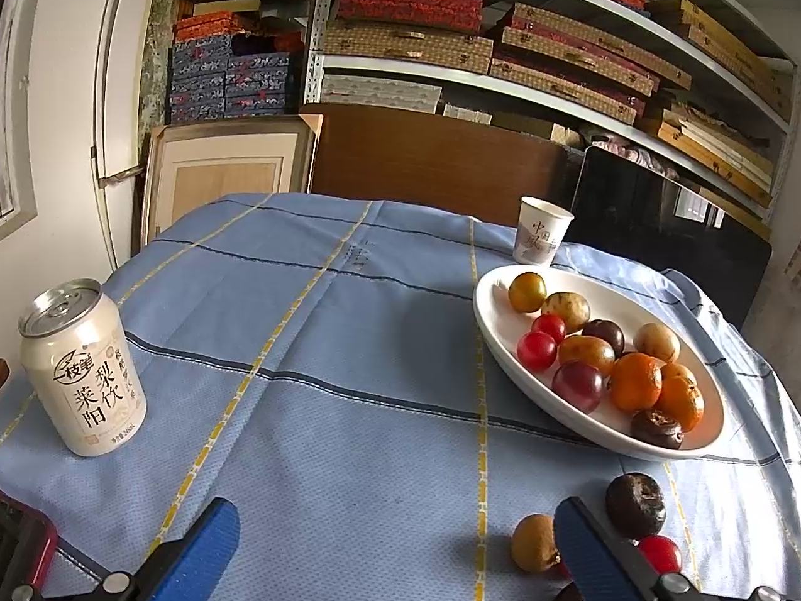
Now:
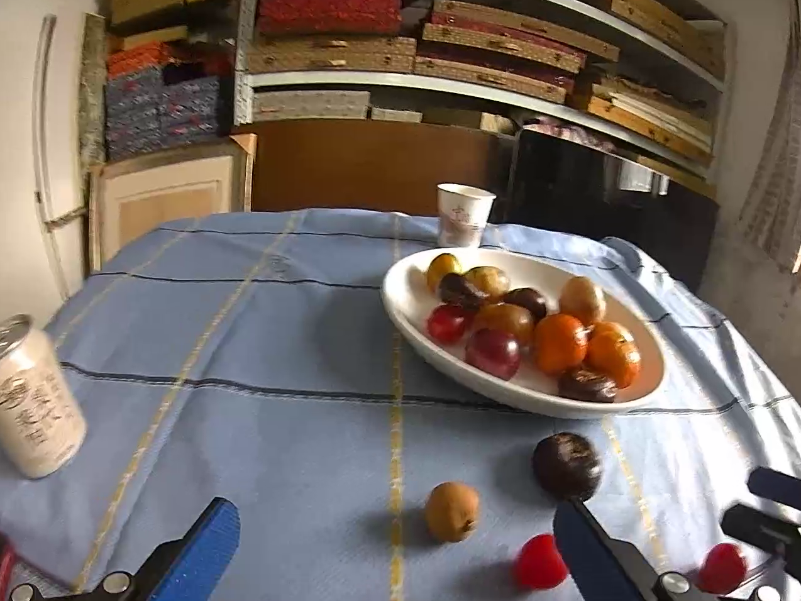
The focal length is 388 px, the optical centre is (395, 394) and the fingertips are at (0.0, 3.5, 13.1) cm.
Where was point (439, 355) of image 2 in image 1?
[529, 380]
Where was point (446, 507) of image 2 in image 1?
[537, 539]
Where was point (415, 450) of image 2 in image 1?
[499, 474]
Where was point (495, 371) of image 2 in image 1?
[579, 404]
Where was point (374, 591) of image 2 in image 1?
out of view
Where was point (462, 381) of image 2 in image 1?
[547, 409]
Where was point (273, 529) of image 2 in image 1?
[357, 543]
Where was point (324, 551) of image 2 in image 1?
[410, 571]
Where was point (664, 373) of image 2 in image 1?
[723, 423]
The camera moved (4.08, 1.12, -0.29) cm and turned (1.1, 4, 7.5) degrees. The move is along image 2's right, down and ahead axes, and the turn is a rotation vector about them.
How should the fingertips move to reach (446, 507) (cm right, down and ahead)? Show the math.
In image 1: (537, 539)
Lens distortion: too large to triangulate
Estimated depth ≈ 17.2 cm
Right of the camera ≈ 2.3 cm
Down from the camera ≈ 5.2 cm
Offset = (right, down, depth) - fingertips = (2.3, 5.2, 17.2) - (0.0, 3.5, 13.1) = (2.3, 1.7, 4.1) cm
Would the fingertips close on that exact spot? no
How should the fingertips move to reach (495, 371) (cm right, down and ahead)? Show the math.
In image 1: (579, 404)
Lens distortion: too large to triangulate
Estimated depth ≈ 24.9 cm
Right of the camera ≈ 6.6 cm
Down from the camera ≈ -1.5 cm
Offset = (right, down, depth) - fingertips = (6.6, -1.5, 24.9) - (0.0, 3.5, 13.1) = (6.6, -5.0, 11.8) cm
Would the fingertips close on that exact spot? no
